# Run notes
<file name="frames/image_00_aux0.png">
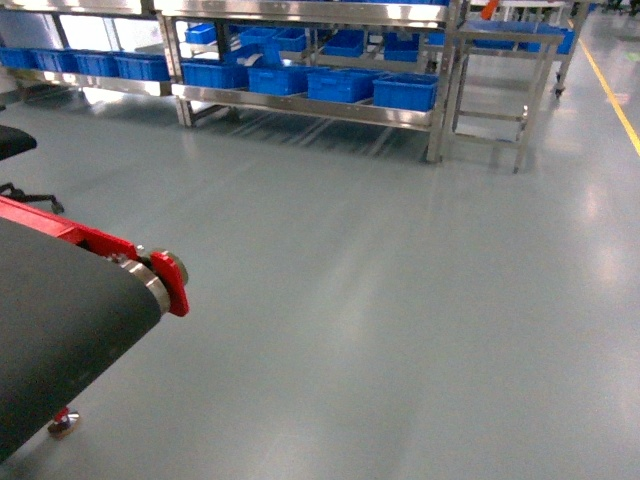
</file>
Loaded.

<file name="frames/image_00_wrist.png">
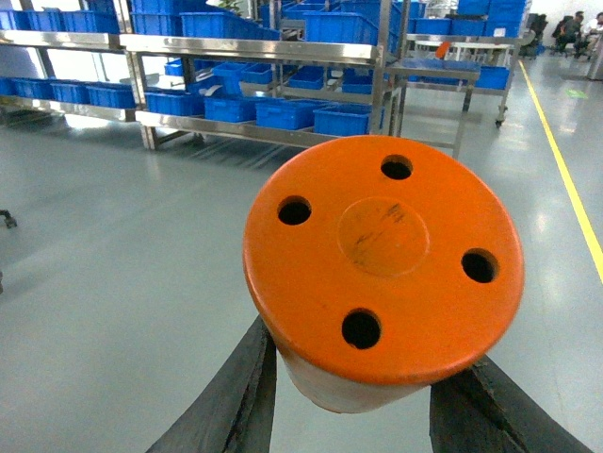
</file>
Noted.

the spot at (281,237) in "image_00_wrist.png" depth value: 67 millimeters
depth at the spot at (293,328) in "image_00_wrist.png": 60 millimeters
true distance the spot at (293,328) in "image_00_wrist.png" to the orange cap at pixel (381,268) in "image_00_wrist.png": 17 millimeters
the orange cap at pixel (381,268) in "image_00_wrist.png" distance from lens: 62 millimeters
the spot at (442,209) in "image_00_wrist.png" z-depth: 65 millimeters
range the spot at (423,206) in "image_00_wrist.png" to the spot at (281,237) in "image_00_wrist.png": 25 millimeters
